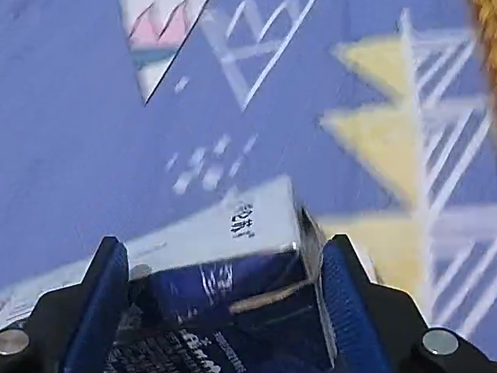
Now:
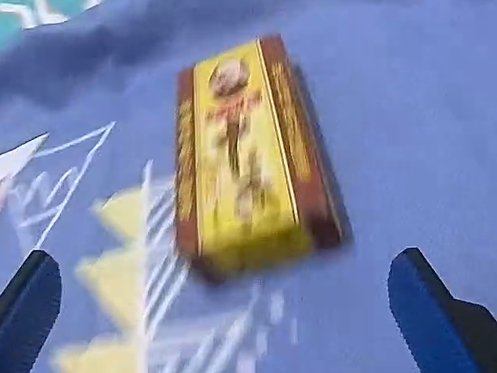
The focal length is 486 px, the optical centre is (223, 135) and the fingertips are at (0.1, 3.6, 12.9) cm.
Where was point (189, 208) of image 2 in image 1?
out of view
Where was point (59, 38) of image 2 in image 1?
out of view
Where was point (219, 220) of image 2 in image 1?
out of view
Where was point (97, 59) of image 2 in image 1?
out of view
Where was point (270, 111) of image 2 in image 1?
out of view
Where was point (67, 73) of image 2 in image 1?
out of view
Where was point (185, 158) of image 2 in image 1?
[489, 20]
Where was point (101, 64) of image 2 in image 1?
out of view
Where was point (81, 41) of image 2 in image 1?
out of view
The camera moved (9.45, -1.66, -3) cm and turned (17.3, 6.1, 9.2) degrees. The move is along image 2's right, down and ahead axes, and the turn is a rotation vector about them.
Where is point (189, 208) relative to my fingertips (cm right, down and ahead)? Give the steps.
Match in image 1: out of view, so can't triangulate
Depth ≈ 18.7 cm
Right of the camera = (x - centre x) · depth / focal length = (189 - 223) · 18.7 / 486 = -1.3 cm
Down from the camera = (y - centre y) · depth / focal length = (208 - 135) · 18.7 / 486 = 2.8 cm
Offset = (right, down, depth) - fingertips = (-1.3, 2.8, 18.7) - (0.1, 3.6, 12.9) = (-1.4, -0.8, 5.8) cm
Would the fingertips close on that exact spot? no
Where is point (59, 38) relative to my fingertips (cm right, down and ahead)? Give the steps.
Match in image 1: out of view, so can't triangulate
Depth ≈ 32.9 cm
Right of the camera ≈ -11.8 cm
Down from the camera ≈ -7.0 cm
Offset = (right, down, depth) - fingertips = (-11.8, -7.0, 32.9) - (0.1, 3.6, 12.9) = (-11.9, -10.6, 20.0) cm
Would the fingertips close on that exact spot? no
